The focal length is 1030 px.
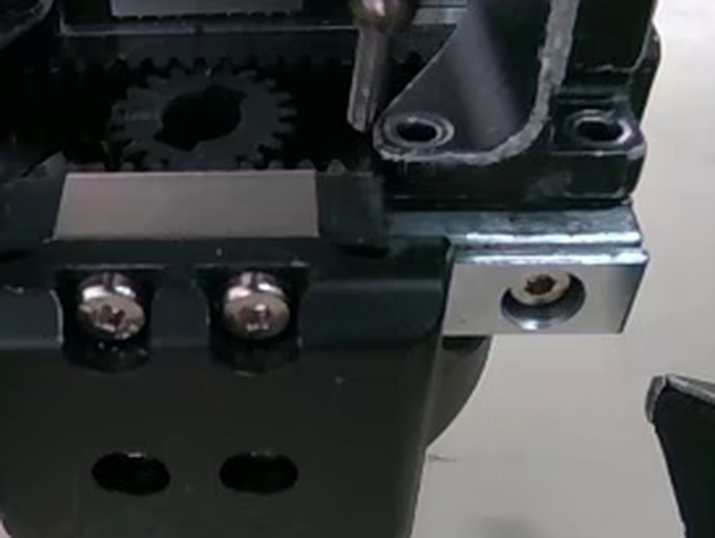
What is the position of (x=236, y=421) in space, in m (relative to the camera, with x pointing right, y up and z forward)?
(-0.009, -0.011, 0.075)

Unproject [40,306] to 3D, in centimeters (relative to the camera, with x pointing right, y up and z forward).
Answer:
(-2.2, -0.3, 6.8)

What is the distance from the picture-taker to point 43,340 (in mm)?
68

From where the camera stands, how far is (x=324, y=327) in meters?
0.070

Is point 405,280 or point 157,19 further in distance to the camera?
point 157,19

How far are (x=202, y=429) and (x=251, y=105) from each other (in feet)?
0.105

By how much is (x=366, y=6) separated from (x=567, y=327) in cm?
3.0

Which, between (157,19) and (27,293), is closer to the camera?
(27,293)

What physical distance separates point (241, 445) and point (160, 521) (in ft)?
0.039

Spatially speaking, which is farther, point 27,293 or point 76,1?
point 76,1

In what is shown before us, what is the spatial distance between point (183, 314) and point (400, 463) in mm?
22

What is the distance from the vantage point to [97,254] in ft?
0.229

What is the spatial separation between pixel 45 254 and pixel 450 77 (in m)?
0.036

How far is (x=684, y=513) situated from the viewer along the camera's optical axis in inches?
3.84

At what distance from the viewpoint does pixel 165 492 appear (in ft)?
0.262

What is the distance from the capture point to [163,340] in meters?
0.069

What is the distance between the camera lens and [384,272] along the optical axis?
2.80 inches

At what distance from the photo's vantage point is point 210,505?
0.267 ft

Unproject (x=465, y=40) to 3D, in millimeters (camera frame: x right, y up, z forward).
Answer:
(9, 19, 88)

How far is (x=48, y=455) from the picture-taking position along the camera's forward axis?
75 millimetres
